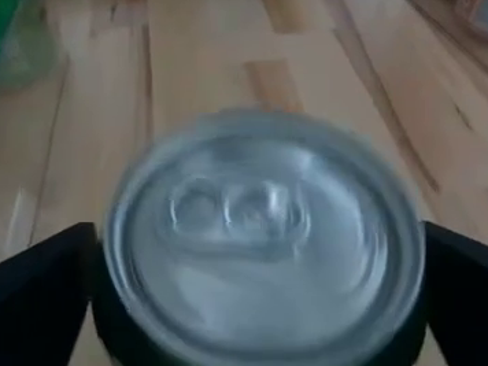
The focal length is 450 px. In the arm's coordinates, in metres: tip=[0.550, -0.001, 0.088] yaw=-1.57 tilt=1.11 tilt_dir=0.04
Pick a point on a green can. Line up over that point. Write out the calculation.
Green can: at (258, 311)
Spot straight below the gripper: (241, 239)
Offset right in the picture: about 0.002 m
Offset up in the picture: about -0.028 m
Picture right, in the arm's axes = (cos(yaw), sin(yaw)) = (cos(-1.57), sin(-1.57)) = (0.001, -1.000)
Picture up, in the arm's axes = (-sin(yaw), cos(yaw)) = (1.000, 0.001)
Move = offset right * picture right + offset up * picture up = 0.002 * (0.001, -1.000) + (-0.028) * (1.000, 0.001) = (-0.028, -0.002) m
Goal = tip + move = (0.550, -0.001) + (-0.028, -0.002) = (0.522, -0.003) m
Length of the move = sqrt((-0.028)^2 + (-0.002)^2) = 0.028 m
Lined up before the move (within 0.02 m)? 0.028 >= 0.02, so no
